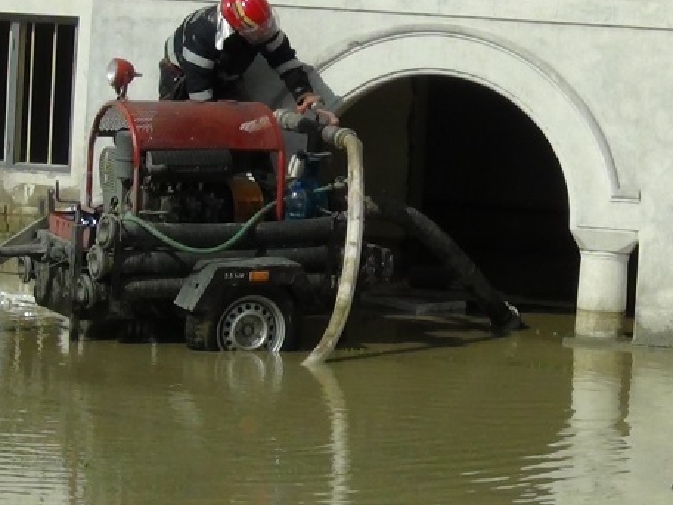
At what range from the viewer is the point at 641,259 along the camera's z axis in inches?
560

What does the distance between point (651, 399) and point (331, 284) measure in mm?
2366

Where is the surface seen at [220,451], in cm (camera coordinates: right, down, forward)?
(-59, 100, 1019)

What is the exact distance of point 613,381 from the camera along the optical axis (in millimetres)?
12910

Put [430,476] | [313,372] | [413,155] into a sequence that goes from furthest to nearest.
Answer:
[413,155]
[313,372]
[430,476]

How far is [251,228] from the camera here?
1314 centimetres

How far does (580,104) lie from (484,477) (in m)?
4.78

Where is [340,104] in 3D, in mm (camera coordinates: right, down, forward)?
(27, -1063, 14410)

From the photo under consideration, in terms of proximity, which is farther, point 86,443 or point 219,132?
point 219,132

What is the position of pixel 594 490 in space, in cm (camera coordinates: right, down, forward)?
(125, 116, 978)

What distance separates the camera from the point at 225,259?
42.9 feet

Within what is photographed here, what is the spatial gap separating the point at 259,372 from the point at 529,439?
7.12ft

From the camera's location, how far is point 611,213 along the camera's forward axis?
14192 mm

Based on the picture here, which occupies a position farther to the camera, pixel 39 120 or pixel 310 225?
pixel 39 120

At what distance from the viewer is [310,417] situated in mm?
11179

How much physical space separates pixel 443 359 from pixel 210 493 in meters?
4.46

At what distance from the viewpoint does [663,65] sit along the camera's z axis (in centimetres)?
1408

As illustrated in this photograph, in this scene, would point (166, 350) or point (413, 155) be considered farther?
point (413, 155)

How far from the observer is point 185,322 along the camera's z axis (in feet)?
44.1

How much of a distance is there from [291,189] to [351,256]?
78 centimetres

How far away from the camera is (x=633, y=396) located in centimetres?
1243

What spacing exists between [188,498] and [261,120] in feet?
15.1

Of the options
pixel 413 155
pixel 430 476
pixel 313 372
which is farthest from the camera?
pixel 413 155
